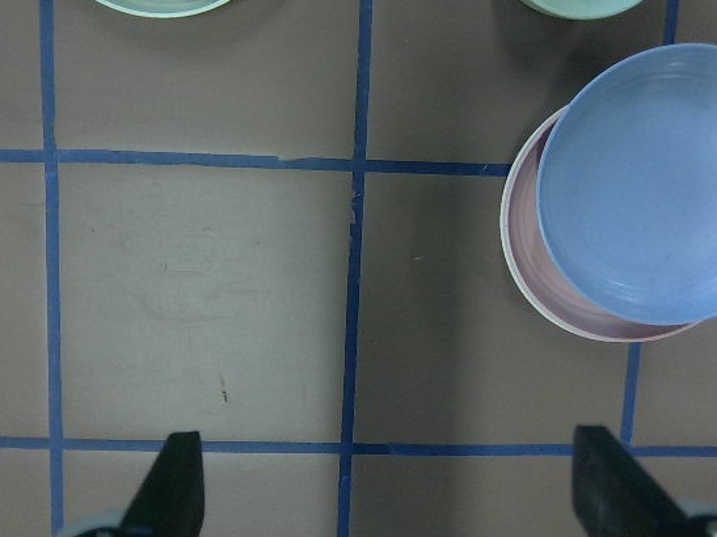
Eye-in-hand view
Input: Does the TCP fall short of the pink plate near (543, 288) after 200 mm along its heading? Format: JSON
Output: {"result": true}
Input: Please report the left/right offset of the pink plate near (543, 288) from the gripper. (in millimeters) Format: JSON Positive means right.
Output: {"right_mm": 152}
